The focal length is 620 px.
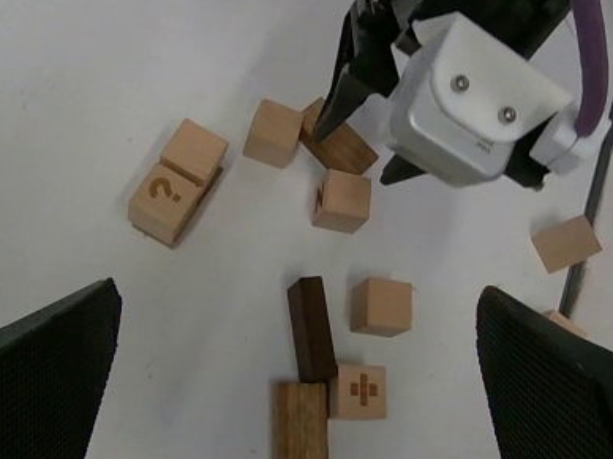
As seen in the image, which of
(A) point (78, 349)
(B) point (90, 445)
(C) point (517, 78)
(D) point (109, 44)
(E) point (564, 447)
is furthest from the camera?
(D) point (109, 44)

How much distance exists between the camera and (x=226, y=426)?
1.167 ft

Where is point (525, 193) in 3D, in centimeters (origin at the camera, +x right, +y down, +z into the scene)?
(17.0, -2.8, 47.6)

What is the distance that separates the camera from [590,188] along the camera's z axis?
1.632 ft

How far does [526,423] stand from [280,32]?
1.299 feet

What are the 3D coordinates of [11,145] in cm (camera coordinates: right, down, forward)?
(-17.7, -5.0, 37.2)

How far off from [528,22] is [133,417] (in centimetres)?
28.2

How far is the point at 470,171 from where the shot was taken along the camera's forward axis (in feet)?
0.68

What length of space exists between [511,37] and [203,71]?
0.23 m

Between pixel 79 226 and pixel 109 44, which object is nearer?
pixel 79 226

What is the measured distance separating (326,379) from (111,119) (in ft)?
0.69

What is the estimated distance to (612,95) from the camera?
0.54 meters

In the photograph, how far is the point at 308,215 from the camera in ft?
1.36

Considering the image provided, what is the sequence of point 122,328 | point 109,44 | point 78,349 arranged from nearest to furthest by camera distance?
point 78,349 → point 122,328 → point 109,44

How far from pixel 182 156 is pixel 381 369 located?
16.9 cm

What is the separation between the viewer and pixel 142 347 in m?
0.36

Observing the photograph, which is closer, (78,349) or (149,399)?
(78,349)

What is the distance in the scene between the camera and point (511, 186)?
1.552ft

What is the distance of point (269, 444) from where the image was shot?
36.0 centimetres

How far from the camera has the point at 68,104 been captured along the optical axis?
0.39 meters

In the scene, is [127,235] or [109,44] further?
[109,44]

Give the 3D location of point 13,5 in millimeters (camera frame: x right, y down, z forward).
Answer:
(-191, -146, 402)

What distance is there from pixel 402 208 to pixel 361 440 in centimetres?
16.0
